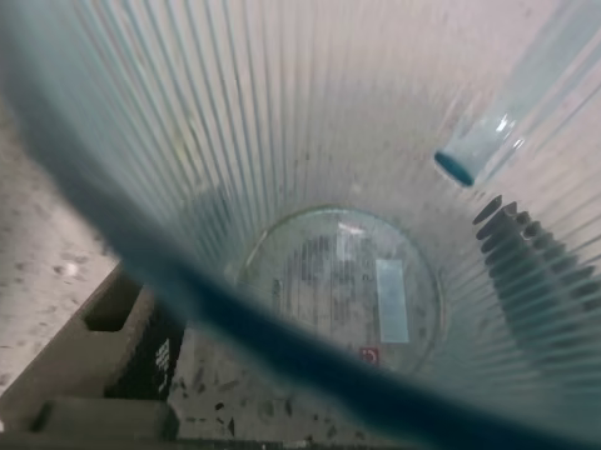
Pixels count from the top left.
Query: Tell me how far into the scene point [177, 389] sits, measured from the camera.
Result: Somewhere near 4.5 inches.
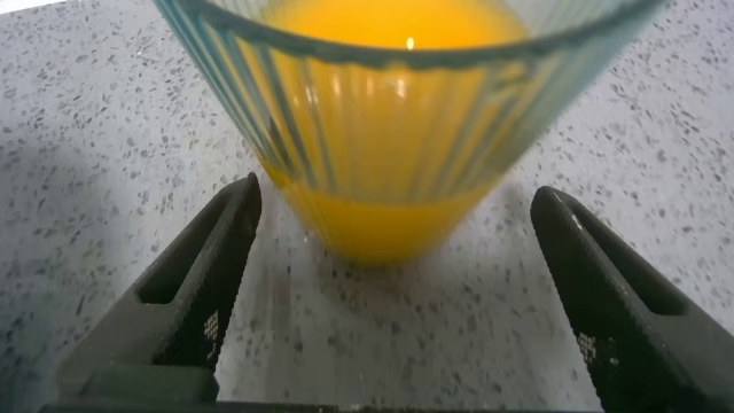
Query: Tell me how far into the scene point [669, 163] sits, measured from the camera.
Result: Somewhere near 6.2 inches.
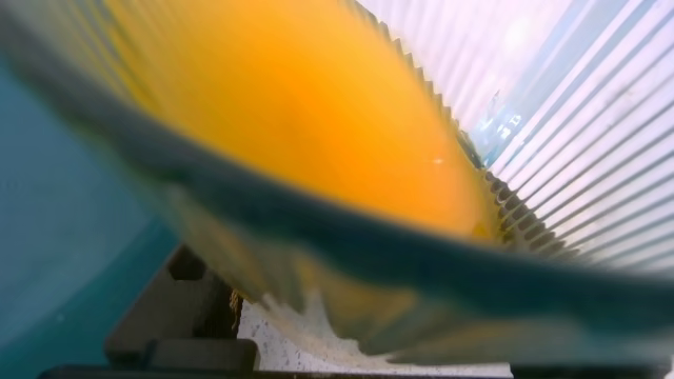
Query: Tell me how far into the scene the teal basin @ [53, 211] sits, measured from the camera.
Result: Somewhere near 6.6 inches.
